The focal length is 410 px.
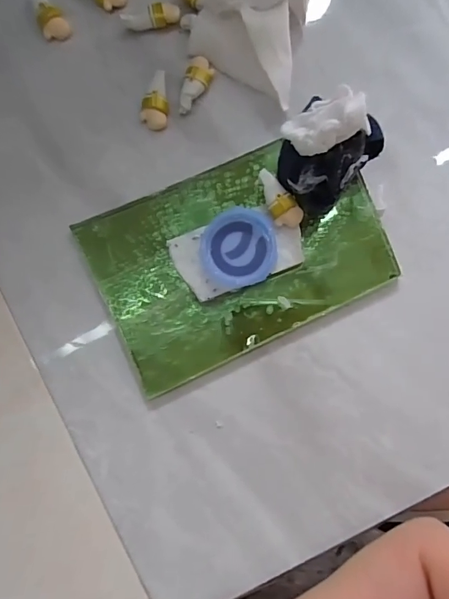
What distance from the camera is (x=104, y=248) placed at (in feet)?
0.505

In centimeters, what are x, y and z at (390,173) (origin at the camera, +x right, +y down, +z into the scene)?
(6.3, -4.7, 15.4)

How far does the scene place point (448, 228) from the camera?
0.150 m

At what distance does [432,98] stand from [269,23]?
0.219 ft

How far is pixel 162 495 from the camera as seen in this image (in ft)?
0.489

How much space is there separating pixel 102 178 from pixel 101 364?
71mm

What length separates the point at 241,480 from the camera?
0.146 meters

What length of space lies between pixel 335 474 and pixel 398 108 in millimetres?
139

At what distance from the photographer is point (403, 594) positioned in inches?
3.41

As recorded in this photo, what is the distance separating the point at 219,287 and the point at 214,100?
0.073 metres

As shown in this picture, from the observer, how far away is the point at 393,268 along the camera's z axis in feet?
0.481

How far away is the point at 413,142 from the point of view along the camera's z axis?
6.11 inches

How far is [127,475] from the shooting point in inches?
5.90

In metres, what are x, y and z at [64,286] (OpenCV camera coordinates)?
(-0.060, -0.005, 0.157)

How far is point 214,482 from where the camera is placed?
147 mm

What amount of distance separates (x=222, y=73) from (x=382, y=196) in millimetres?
77

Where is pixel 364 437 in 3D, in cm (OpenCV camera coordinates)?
(5.1, 5.0, 14.6)

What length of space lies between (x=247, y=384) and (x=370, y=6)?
150mm
